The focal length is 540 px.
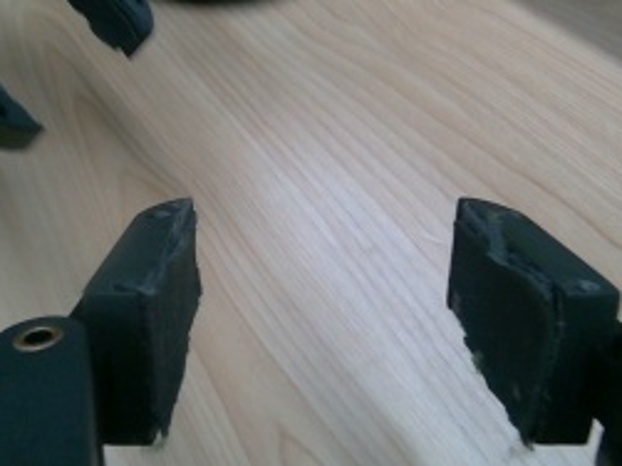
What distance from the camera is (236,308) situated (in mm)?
190

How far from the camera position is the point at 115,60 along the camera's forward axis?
0.266 metres

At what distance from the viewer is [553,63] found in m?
0.231

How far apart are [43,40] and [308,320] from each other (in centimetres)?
22.0

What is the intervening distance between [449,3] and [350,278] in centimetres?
15.2

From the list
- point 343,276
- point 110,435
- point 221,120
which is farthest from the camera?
point 221,120

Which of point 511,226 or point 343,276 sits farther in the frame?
point 343,276

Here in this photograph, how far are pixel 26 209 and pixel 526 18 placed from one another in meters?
0.239

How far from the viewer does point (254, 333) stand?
18.5cm

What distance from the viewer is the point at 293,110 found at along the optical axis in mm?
234

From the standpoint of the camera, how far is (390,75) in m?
0.238

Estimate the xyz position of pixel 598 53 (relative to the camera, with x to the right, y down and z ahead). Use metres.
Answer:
(0.122, -0.076, 0.231)

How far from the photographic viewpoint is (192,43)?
0.870 ft

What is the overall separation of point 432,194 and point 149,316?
0.501 feet

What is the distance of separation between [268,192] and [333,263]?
1.63 inches

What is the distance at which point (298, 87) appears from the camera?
0.789ft

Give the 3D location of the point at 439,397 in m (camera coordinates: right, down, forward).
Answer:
(0.039, 0.050, 0.168)

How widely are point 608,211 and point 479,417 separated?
87 millimetres

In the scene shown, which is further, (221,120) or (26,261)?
(221,120)

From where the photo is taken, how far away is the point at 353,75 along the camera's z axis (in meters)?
0.241

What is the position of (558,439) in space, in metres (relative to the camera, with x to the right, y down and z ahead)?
(0.035, 0.029, 0.078)

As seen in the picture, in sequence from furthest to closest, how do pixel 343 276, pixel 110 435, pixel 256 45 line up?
pixel 256 45 > pixel 343 276 > pixel 110 435

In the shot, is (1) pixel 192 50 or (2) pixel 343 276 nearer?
(2) pixel 343 276
